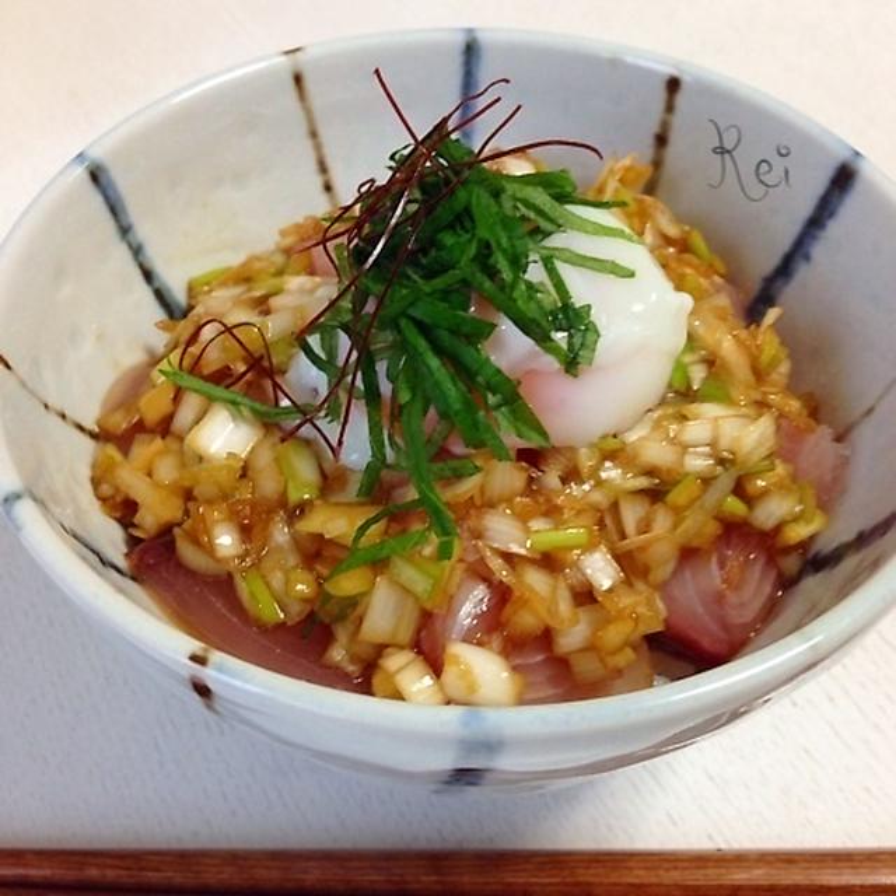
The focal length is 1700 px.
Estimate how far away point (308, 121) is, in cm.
30.5
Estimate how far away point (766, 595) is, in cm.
26.0
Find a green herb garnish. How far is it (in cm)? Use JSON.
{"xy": [431, 315], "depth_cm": 24.3}
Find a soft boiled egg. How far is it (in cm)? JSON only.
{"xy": [541, 380], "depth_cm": 25.2}
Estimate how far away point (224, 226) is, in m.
0.306
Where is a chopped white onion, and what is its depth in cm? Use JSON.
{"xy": [224, 434], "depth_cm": 25.9}
